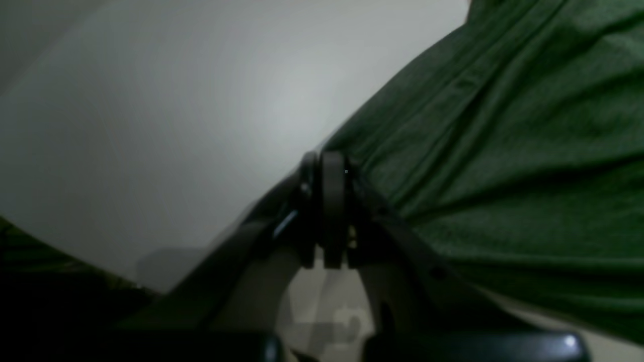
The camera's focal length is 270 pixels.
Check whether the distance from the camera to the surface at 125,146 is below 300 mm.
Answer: Yes
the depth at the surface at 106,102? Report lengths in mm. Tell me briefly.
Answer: Approximately 224 mm.
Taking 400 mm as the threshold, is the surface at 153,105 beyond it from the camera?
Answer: No
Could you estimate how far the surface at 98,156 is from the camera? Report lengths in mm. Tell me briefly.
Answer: The surface at 98,156 sits about 218 mm away.
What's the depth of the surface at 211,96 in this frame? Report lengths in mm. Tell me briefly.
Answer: Somewhere near 220 mm.
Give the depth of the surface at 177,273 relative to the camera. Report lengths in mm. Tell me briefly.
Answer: I'd estimate 201 mm.
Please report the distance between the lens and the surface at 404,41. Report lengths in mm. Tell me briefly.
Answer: 214 mm from the camera.
